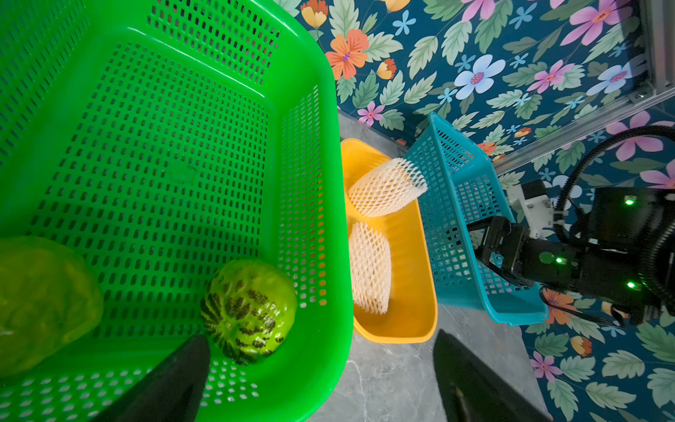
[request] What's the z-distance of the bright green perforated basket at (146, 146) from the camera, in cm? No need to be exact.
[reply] Approx. 23 cm
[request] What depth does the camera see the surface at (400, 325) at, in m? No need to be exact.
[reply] Approx. 0.30 m
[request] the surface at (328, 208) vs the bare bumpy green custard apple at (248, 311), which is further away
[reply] The surface at (328, 208)
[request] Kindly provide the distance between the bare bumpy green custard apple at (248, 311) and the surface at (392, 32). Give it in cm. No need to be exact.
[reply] Approx. 42 cm
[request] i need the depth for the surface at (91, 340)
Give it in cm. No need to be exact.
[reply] Approx. 16 cm
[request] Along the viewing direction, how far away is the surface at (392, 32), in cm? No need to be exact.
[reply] Approx. 37 cm
